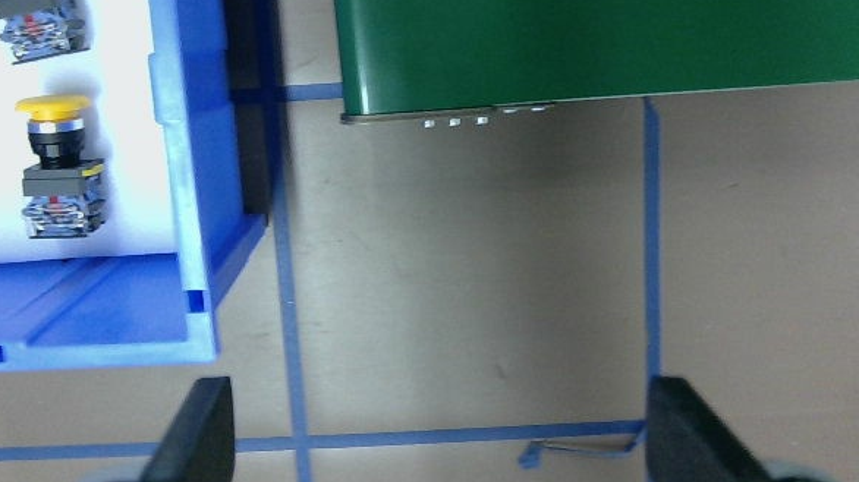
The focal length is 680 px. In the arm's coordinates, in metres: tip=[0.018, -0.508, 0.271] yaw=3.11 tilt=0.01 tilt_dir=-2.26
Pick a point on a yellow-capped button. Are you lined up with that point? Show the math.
Yellow-capped button: pixel (49, 107)
Spot straight below the gripper: (413, 189)
Gap right in the picture ~ -0.198 m
Gap up in the picture ~ 0.059 m
Picture right, in the arm's axes = (cos(yaw), sin(yaw)) = (cos(3.11), sin(3.11)) = (-1.000, 0.032)
Picture up, in the arm's axes = (-sin(yaw), cos(yaw)) = (-0.032, -1.000)
Move = gap right * picture right + gap up * picture up = -0.198 * (-1.000, 0.032) + 0.059 * (-0.032, -1.000) = (0.196, -0.065) m
Target = tip + move = (0.018, -0.508) + (0.196, -0.065) = (0.214, -0.573) m
Distance to move = sqrt(0.196**2 + (-0.065)**2) = 0.206 m
Lined up (within 0.02 m)? 0.206 >= 0.02, so no
